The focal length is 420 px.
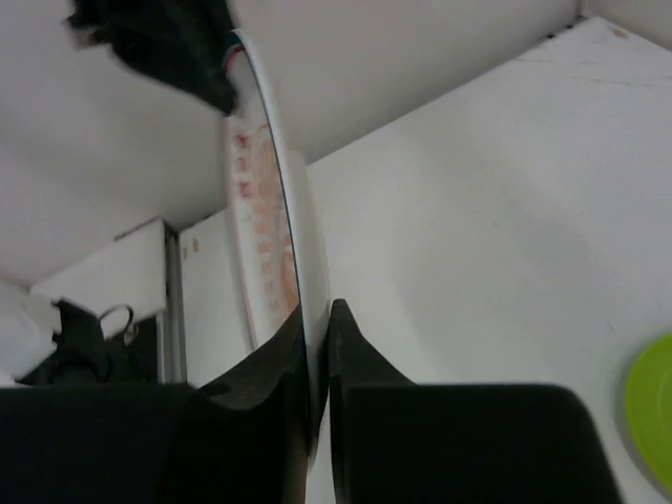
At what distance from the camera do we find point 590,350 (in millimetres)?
351

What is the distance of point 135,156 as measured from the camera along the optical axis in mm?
599

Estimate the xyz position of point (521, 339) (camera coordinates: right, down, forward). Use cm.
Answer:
(16.7, 7.7, 37.6)

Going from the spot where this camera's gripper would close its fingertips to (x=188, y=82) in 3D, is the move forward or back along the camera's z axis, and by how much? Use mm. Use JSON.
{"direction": "forward", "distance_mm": 53}

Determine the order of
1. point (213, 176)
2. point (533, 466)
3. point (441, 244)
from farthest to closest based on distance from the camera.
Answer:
point (213, 176)
point (441, 244)
point (533, 466)

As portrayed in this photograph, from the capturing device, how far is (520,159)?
492 mm

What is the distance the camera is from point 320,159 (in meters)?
0.632

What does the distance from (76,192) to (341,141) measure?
410 mm

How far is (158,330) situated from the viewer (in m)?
0.547

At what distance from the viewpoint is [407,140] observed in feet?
1.911

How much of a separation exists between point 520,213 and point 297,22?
36.4cm

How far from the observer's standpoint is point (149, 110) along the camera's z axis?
55.5 centimetres

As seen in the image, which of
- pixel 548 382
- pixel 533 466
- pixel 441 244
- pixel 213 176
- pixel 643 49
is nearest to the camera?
pixel 533 466

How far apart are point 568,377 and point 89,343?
0.454 metres

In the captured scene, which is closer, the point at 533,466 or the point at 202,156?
the point at 533,466

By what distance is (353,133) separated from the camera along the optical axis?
0.663 metres

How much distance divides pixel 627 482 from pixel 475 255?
22.7 centimetres

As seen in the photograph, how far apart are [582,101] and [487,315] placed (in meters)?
0.312

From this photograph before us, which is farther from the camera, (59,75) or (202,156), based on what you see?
(202,156)

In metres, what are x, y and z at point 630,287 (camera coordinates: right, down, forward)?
(0.262, 0.029, 0.367)

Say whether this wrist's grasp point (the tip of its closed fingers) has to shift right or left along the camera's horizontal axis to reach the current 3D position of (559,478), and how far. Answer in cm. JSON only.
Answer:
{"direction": "right", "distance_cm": 2.1}

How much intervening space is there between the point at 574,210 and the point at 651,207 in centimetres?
6.6

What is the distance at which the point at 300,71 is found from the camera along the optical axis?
574mm

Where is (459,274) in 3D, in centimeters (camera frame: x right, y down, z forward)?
(12.7, 2.1, 43.5)

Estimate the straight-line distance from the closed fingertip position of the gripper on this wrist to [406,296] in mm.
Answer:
306

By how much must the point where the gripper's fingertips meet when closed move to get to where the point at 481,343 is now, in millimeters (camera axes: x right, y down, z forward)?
(139, 64, 238)

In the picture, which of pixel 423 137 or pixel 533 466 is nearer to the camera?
pixel 533 466
